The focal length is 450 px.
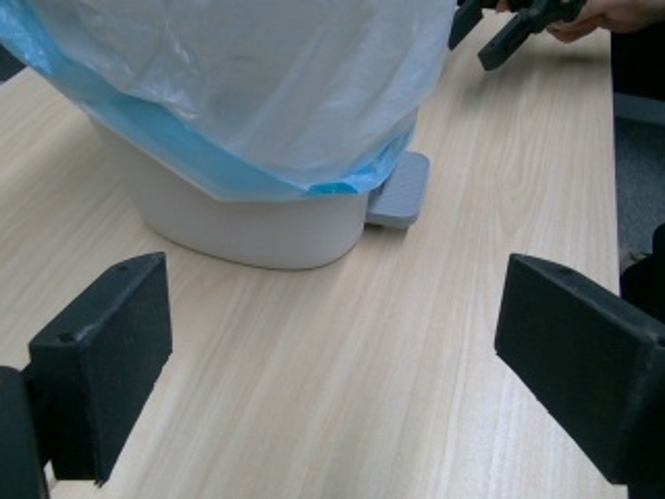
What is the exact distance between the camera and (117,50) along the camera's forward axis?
6.59 inches

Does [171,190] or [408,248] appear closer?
[171,190]

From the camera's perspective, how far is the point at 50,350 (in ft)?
0.204

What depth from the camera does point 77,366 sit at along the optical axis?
6.3 cm

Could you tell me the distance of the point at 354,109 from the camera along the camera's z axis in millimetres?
206

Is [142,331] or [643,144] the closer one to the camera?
[142,331]

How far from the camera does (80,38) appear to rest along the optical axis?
0.167 m

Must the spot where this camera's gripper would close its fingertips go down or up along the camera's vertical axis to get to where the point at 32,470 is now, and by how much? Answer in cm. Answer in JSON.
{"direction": "down", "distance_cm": 1.7}

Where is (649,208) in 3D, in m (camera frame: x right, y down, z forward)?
(0.843, -0.108, 1.272)

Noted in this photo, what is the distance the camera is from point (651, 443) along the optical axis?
7.3cm

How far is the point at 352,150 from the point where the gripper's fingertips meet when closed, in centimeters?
12.0

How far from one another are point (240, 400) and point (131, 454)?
0.062m

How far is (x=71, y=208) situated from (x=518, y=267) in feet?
1.145

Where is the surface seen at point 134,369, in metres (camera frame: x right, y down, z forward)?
(-0.036, 0.022, 0.079)

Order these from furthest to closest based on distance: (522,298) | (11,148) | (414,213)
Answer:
1. (11,148)
2. (414,213)
3. (522,298)

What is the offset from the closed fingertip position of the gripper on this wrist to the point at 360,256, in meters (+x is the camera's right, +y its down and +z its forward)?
(0.019, -0.003, 0.199)

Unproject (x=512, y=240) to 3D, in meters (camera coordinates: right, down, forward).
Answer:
(0.124, -0.006, 0.324)

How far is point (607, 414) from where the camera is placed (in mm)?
75

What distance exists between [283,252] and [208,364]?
0.271 feet

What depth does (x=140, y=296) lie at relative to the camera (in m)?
0.082

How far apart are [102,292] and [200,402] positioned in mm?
188

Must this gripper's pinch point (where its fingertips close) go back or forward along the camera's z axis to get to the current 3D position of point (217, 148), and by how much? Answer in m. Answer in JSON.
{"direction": "forward", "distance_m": 0.079}

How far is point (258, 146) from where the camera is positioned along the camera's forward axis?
0.193 metres

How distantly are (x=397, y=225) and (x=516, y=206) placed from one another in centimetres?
10.1

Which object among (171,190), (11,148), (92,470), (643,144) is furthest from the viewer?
(643,144)

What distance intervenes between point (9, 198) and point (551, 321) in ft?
1.339
